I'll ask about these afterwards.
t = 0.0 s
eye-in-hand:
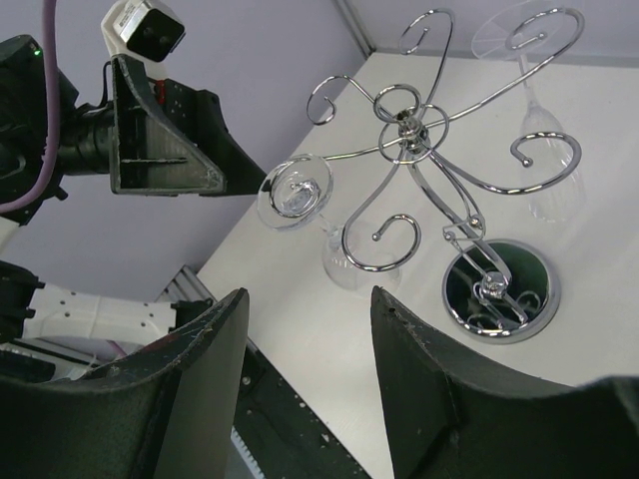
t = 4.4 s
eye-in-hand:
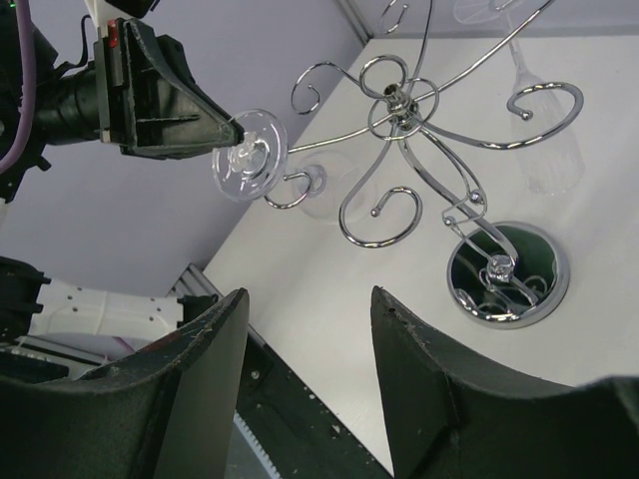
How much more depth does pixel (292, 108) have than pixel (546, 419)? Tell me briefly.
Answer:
36.4in.
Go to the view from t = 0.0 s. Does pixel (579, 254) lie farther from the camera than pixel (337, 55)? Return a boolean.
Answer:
false
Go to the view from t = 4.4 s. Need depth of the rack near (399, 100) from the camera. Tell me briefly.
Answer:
Its depth is about 10.6in.
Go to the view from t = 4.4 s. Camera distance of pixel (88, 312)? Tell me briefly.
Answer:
I'd estimate 21.1in.
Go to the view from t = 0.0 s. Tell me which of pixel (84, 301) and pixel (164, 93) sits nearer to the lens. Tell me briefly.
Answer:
Pixel (164, 93), I think.
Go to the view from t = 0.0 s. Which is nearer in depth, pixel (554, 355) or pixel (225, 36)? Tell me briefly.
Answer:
The nearer one is pixel (554, 355).
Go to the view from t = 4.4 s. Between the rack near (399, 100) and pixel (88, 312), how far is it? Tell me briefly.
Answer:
About 19.7in, straight-line.
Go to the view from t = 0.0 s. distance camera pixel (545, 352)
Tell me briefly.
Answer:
Pixel (545, 352) sits about 18.2in away.
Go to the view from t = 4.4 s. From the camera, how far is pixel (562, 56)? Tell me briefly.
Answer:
Looks like 24.4in.
